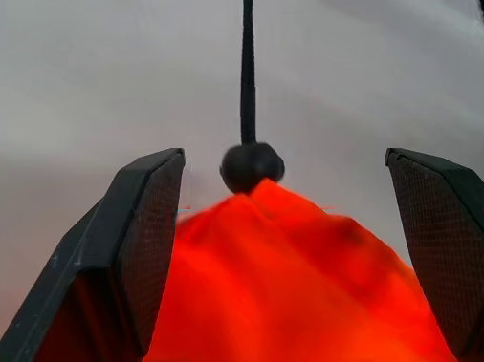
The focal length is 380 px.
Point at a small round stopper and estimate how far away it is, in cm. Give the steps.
Location: (252, 166)
Edges: (222, 176), (278, 155)
Span in the image = √((278 - 222)² + (176 - 155)²) = 60 px
Actual span ≈ 1.8 cm
Depth = focal length · actual span / span in the image = 380 · 1.8 / 60 = 11.4 cm
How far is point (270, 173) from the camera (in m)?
0.109
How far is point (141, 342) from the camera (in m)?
0.067
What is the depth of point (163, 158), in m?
0.092
